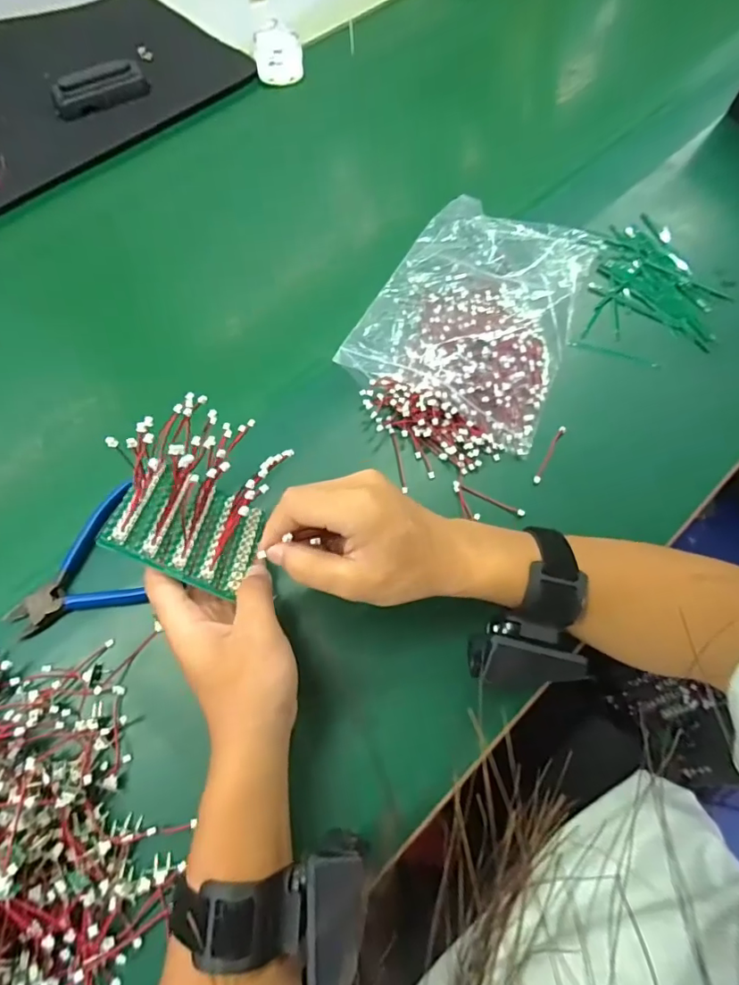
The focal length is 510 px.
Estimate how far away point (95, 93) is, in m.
0.58
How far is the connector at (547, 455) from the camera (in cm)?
40.3
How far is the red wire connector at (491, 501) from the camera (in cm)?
38.9
